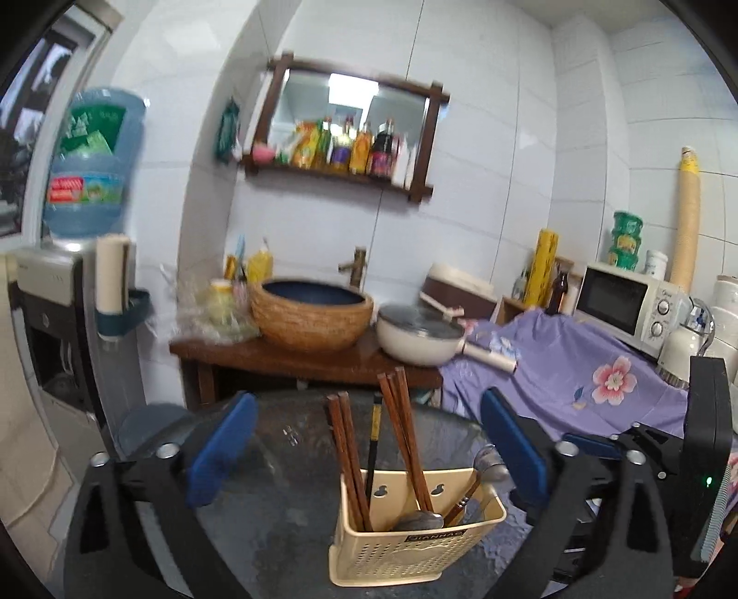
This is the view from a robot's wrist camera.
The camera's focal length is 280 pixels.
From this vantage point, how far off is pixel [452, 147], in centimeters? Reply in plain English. Relative to the camera, pixel [452, 147] sits at a depth of 105.1 cm.
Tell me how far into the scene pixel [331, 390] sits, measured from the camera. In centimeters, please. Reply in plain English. The image puts pixel [331, 390] at a depth of 63.0 cm.
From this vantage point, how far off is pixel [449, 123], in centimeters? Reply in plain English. Measured from the camera, pixel [449, 123] is 101.4 cm away.
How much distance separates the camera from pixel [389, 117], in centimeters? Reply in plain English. Pixel [389, 117] sits 98.5 cm from the camera.
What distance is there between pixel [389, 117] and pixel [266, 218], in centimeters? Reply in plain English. A string stretched from pixel [389, 117] to pixel [266, 218] would measure 66.3 cm.
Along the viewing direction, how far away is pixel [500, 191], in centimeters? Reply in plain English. The depth at pixel [500, 191] is 113.9 cm.
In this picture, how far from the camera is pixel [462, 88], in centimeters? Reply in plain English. In camera coordinates, pixel [462, 88] has a depth of 96.3 cm.
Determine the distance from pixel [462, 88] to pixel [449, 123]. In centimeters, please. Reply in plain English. The Euclidean distance from pixel [462, 88] to pixel [449, 123] measures 23.6 cm.
